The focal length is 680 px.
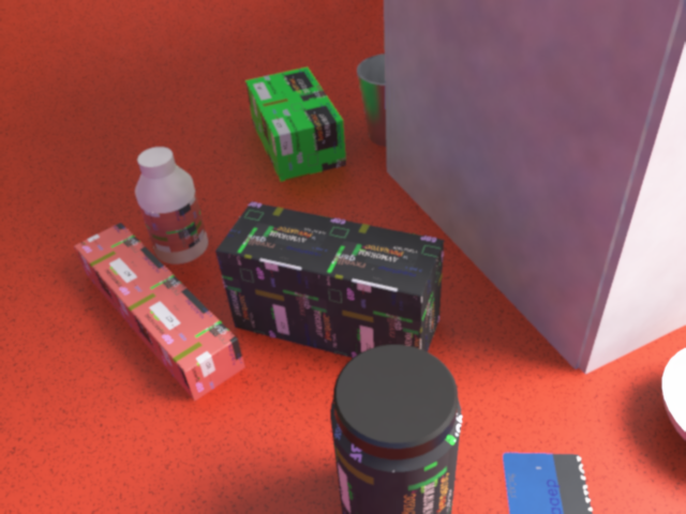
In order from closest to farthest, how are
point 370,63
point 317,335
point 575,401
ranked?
point 575,401
point 317,335
point 370,63

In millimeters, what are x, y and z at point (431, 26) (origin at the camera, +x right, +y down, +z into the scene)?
(71, -186, 552)

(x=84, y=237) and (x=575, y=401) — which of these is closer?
(x=575, y=401)

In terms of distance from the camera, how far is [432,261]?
0.502m

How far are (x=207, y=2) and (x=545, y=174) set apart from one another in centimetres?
79.1

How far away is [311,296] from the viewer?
0.521 m

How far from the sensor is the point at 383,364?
385 millimetres

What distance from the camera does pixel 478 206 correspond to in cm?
58.4

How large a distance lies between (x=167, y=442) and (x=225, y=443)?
1.72 inches

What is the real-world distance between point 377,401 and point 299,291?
17.1 cm

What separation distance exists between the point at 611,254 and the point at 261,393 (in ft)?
0.913

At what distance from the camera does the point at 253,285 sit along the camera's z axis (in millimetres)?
538

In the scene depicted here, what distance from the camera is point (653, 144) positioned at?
0.387 m

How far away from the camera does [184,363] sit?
1.690 feet

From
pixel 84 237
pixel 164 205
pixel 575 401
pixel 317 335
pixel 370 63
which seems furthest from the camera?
pixel 370 63

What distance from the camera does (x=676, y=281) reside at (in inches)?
19.90

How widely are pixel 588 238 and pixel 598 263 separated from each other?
0.73 inches

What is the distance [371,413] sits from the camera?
362 millimetres

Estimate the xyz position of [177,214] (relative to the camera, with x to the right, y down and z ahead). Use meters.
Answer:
(-0.148, -0.038, 0.614)

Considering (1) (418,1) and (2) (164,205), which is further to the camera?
(2) (164,205)

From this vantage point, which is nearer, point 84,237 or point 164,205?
point 164,205

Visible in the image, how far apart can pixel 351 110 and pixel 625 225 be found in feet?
1.519

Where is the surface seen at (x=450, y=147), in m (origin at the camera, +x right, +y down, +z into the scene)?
(0.093, -0.095, 0.592)
